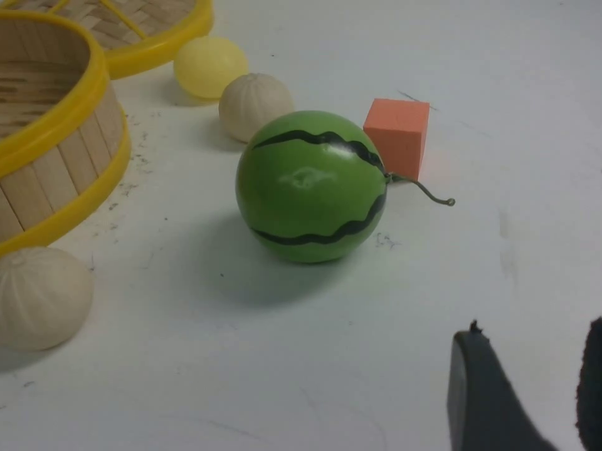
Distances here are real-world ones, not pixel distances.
distance from the spot at 242,282 to the spot at 506,29 is roughly 33.0 cm
Comparing how far the spot at 242,282 and the spot at 83,47 are from the camera, the nearer is the spot at 242,282.
Depth comparison of the spot at 83,235 and the spot at 506,29: the farther is the spot at 506,29.
A straight line from the spot at 83,235 to the spot at 359,178 would be 17.0 cm long.
The camera is separated from the spot at 359,178 by 25.4 cm.
